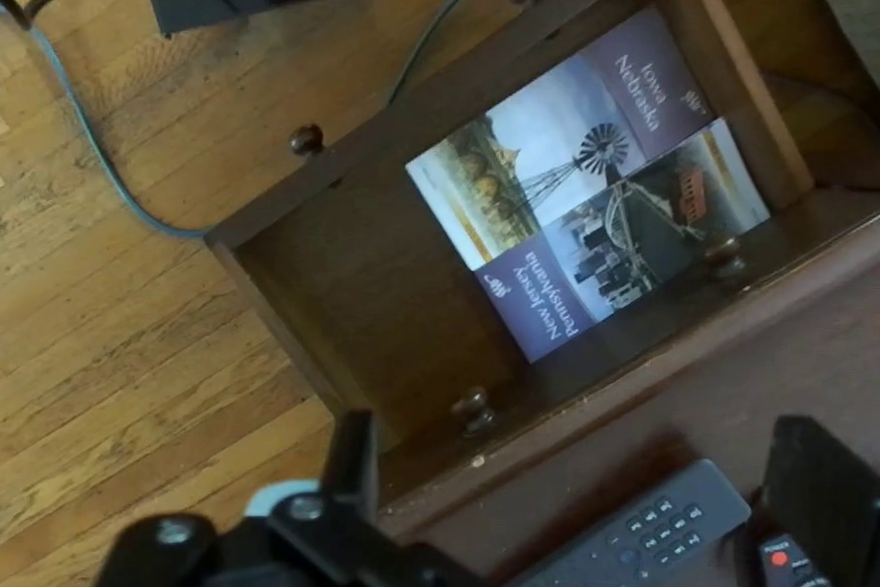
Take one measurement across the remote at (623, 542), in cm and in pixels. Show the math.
Actual size ≈ 4.4 cm
Opposite edges: (608, 519), (651, 582)
Size in the image = √((651 − 608)² + (582 − 519)²) = 76 px
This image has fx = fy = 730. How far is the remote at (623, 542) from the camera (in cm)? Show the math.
Distance = focal length × actual size ÷ size in the image = 730 × 4.4 ÷ 76 = 42.3 cm
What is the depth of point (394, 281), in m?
0.58
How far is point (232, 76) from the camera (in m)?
0.96
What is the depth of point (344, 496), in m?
0.12
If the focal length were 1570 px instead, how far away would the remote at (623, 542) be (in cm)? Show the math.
Distance = focal length × actual size ÷ size in the image = 1570 × 4.4 ÷ 76 = 90.9 cm
